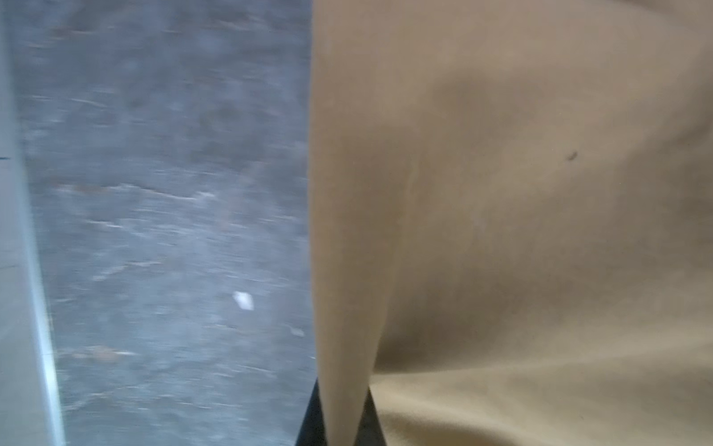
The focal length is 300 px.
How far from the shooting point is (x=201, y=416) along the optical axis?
0.184 meters

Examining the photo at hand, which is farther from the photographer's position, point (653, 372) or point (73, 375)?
point (73, 375)

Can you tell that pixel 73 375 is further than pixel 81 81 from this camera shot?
Yes

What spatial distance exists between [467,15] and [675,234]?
0.095m

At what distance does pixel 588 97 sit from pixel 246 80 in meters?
0.138

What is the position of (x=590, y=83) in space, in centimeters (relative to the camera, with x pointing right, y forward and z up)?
(7.6, 10.2, 4.3)

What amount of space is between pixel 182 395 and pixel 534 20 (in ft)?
0.821

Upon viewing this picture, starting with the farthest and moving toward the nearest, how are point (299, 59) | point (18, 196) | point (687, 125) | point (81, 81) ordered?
point (18, 196) > point (81, 81) > point (299, 59) > point (687, 125)

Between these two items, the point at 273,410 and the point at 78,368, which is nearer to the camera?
the point at 273,410

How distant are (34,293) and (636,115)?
333mm

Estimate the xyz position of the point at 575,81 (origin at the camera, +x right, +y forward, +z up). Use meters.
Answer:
(0.072, 0.103, 0.044)

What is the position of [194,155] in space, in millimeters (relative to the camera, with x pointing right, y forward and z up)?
(-86, 154, 34)

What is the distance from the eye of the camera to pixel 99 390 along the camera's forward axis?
0.196m

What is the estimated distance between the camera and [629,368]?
10.4 cm

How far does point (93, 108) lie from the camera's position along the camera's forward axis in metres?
0.159

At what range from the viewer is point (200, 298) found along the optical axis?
169 millimetres

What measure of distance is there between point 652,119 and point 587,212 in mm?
33

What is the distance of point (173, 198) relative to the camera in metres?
0.160

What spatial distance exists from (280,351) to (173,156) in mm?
116

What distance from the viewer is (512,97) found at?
108mm

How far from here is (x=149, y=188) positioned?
16.2 cm

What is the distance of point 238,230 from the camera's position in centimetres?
15.7

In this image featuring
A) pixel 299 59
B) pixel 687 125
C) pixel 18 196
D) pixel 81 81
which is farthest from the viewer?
pixel 18 196
